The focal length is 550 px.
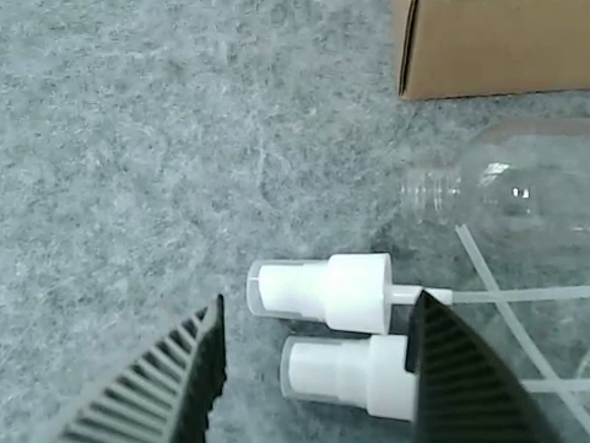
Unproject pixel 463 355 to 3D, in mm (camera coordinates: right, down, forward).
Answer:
(31, 25, 103)

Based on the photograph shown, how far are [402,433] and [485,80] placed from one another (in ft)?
0.38

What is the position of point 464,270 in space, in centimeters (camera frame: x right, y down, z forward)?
(5.2, 1.5, 17.3)

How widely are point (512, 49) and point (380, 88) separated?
0.153 ft

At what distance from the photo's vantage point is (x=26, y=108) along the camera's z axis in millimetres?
223

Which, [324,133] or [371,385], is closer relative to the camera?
[371,385]

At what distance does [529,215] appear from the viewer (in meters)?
0.16

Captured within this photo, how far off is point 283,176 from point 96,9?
118 mm

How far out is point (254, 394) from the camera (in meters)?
0.17

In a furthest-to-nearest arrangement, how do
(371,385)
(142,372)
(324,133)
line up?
(324,133) > (371,385) > (142,372)

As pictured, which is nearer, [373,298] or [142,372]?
[142,372]

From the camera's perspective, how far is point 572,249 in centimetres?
15.9

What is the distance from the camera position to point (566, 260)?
15.8 centimetres

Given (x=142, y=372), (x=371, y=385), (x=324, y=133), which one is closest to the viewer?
(x=142, y=372)

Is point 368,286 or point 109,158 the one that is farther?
point 109,158

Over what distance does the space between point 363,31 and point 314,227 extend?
81 mm

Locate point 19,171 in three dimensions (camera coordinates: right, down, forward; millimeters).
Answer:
(-106, -19, 212)

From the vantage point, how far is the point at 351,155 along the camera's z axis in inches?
7.60

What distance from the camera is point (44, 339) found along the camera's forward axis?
0.19 meters

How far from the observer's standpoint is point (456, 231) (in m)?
0.17

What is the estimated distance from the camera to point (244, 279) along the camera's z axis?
0.595ft

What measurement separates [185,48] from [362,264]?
0.12 m

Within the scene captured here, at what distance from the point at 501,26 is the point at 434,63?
2.2 centimetres
